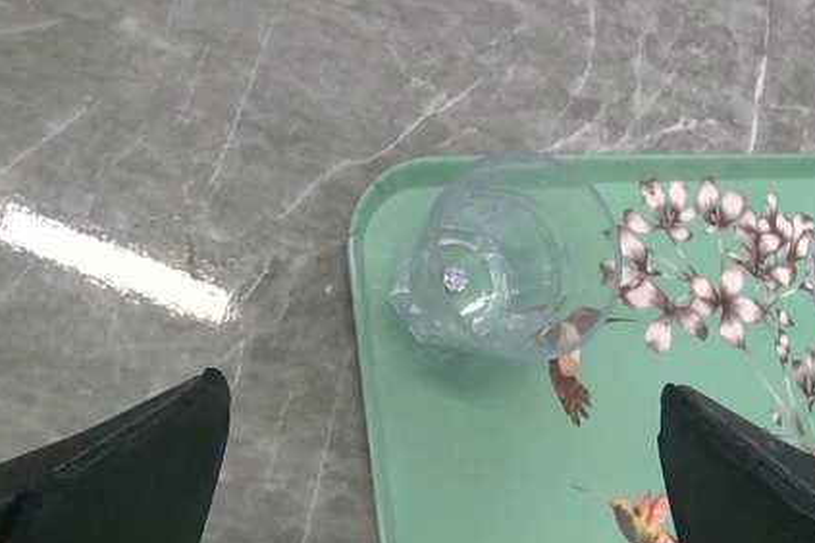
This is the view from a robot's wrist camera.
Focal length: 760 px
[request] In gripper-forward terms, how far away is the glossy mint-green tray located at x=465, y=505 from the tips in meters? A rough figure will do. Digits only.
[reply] 0.08
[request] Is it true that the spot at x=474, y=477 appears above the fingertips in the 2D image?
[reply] no
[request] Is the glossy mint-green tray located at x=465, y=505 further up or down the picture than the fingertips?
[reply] down
